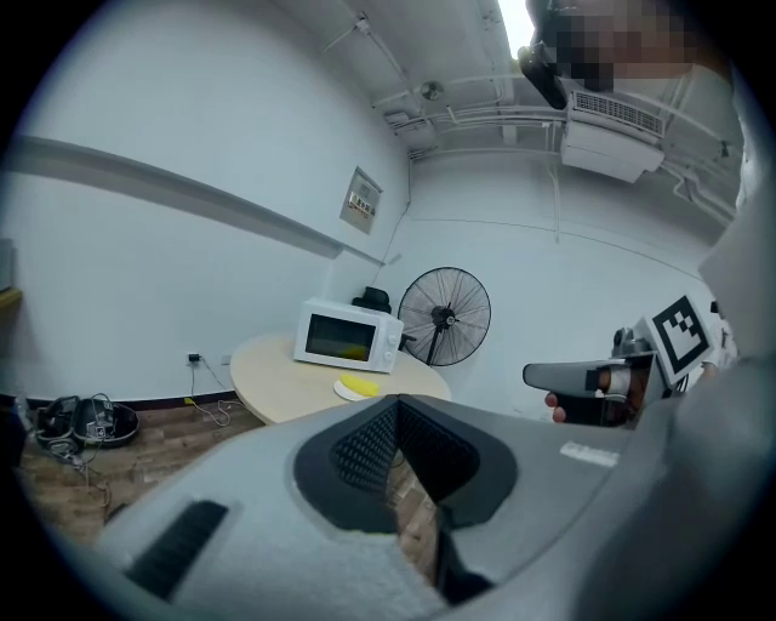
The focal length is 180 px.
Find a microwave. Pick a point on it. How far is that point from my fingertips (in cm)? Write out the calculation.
Where the fingertips would meet: pixel (404, 392), depth ≈ 11.0 cm
Microwave: pixel (335, 335), depth ≈ 73.7 cm
Ahead = object depth − fingertip depth = 73.7 − 11.0 = 62.7 cm
Right of the fingertips ≈ -24.3 cm
Down from the fingertips ≈ 5.8 cm
Straight-line distance = √(ahead² + right² + down²) = √(62.7² + (-24.3)² + 5.8²) = 67.5 cm
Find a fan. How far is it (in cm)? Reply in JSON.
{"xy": [445, 307], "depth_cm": 140.9}
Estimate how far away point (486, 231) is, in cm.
171.2
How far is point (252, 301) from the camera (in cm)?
118.9
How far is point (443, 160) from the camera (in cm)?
195.9
